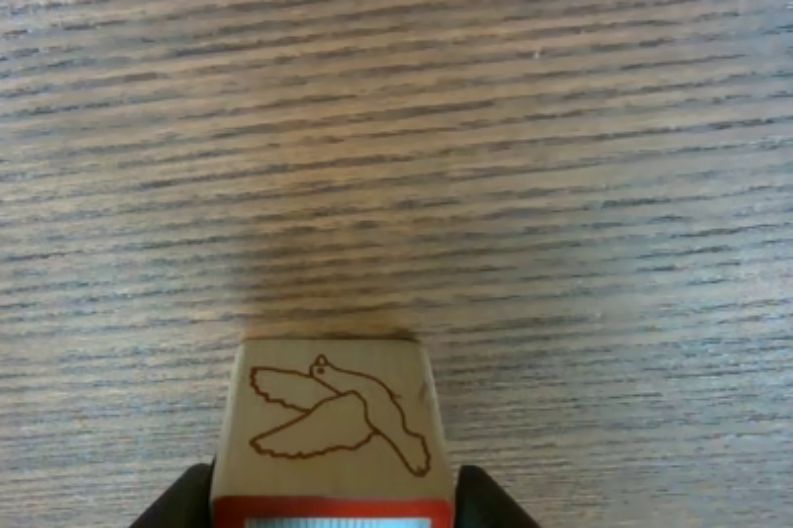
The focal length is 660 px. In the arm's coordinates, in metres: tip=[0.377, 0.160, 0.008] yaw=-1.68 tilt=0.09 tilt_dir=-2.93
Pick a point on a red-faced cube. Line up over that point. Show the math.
Red-faced cube: pixel (328, 423)
Spot straight below the gripper: (336, 495)
Offset right in the picture ≈ -0.002 m
Offset up in the picture ≈ 0.014 m
Picture right, in the arm's axes = (cos(yaw), sin(yaw)) = (cos(-1.68), sin(-1.68)) = (-0.109, -0.994)
Picture up, in the arm's axes = (-sin(yaw), cos(yaw)) = (0.994, -0.109)
Move = offset right × picture right + offset up × picture up = -0.002 × (-0.109, -0.994) + 0.014 × (0.994, -0.109) = (0.014, 0.000) m
New position = tip + move = (0.377, 0.160) + (0.014, 0.000) = (0.391, 0.160) m
Distance to move = √(0.014² + 0.000²) = 0.014 m
Lined up to begin with (within 0.02 m)? 0.014 < 0.02, so yes
